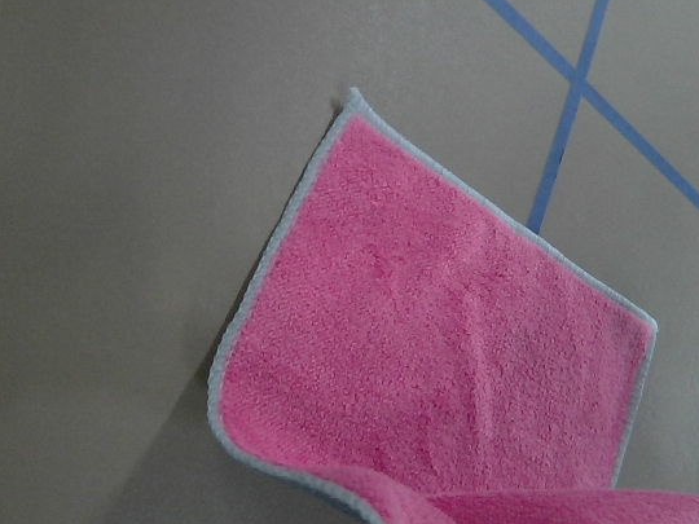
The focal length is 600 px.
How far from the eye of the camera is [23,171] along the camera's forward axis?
0.193m

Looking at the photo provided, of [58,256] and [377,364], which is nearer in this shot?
[58,256]

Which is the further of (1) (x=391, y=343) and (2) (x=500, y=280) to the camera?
(2) (x=500, y=280)

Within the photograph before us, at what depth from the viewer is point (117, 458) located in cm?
20.5

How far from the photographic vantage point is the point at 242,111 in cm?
23.4

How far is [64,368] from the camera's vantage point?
197 millimetres

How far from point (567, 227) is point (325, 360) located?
0.548ft

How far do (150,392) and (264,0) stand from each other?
0.158 m

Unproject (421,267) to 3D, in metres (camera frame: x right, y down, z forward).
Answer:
(0.032, 0.002, 0.271)

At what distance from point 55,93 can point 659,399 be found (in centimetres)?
36.2

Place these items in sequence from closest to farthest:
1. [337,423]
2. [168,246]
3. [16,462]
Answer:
[16,462], [168,246], [337,423]

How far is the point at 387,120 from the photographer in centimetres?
26.9

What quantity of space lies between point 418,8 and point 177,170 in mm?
142

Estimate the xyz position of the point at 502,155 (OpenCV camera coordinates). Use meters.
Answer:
(0.078, -0.054, 0.306)

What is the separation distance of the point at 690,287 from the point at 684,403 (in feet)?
0.245

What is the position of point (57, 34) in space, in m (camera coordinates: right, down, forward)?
(-0.098, -0.076, 0.200)

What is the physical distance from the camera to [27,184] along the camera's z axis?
194 mm

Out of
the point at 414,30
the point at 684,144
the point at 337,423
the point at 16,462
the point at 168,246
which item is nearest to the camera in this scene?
the point at 16,462

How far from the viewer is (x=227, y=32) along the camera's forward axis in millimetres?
232

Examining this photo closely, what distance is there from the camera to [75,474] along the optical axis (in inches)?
7.78

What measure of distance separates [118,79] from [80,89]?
13 millimetres

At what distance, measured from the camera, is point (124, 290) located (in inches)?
8.20

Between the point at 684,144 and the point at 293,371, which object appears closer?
the point at 293,371
